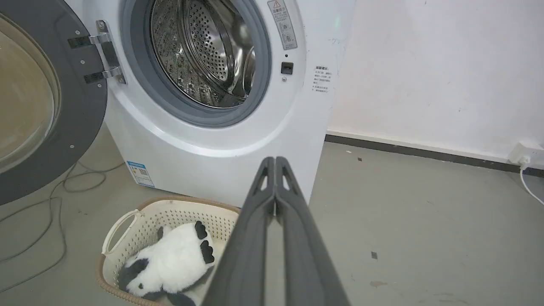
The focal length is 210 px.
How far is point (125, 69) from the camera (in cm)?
49.5
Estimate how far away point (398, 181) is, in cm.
86.1
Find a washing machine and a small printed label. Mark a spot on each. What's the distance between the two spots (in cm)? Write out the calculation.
Washing machine: pixel (205, 75), depth ≈ 84.6 cm
Small printed label: pixel (321, 72), depth ≈ 37.6 cm
Gap across the image ≈ 39.8 cm
Depth gap = 84.6 − 37.6 = 47.0 cm
Total distance = √(gap across the image² + depth gap²) = √(39.8² + 47.0²) = 61.6 cm
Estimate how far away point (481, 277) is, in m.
0.55
